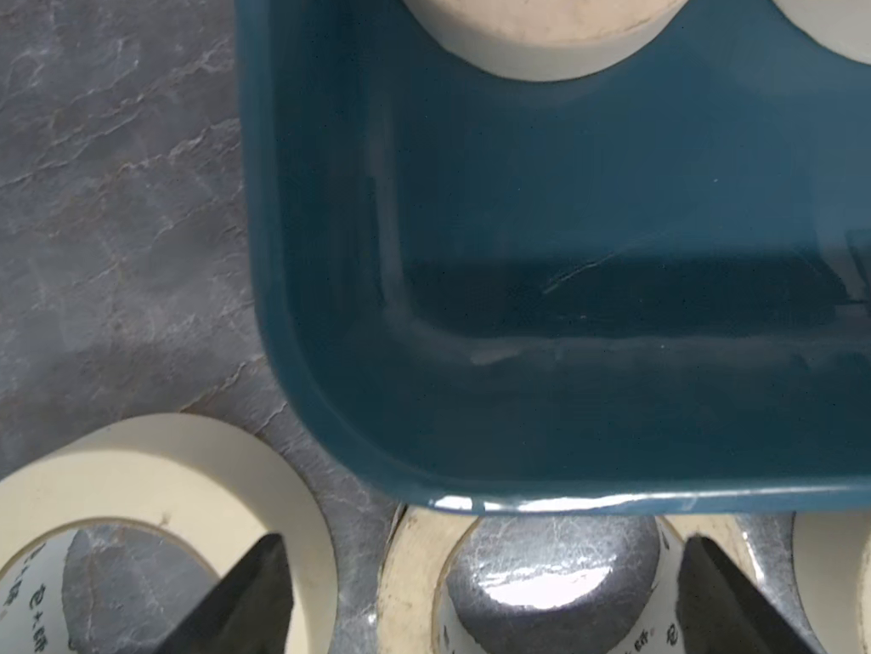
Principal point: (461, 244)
1. What are the coordinates, in inches, of the top roll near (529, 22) in a camera-centered frame with axes x right, y forward, z up?
[0.6, 6.2, 2.3]
